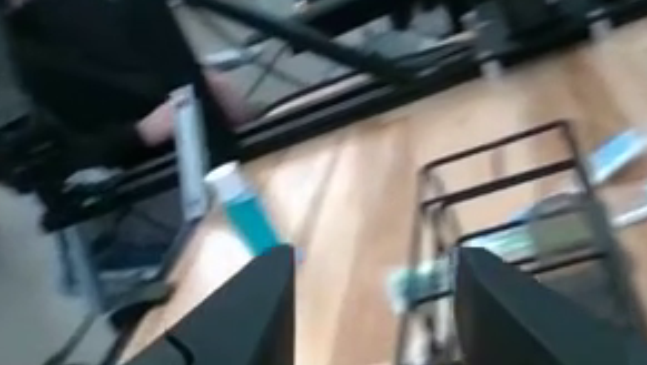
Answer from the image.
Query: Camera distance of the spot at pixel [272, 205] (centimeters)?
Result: 67.6 centimeters.
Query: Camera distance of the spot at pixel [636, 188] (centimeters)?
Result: 44.6 centimeters.
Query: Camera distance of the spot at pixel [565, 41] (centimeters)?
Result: 70.2 centimeters.
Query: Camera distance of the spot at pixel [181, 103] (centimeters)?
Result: 78.5 centimeters.
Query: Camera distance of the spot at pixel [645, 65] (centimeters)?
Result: 58.9 centimeters.
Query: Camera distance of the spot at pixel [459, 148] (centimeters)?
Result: 60.9 centimeters.
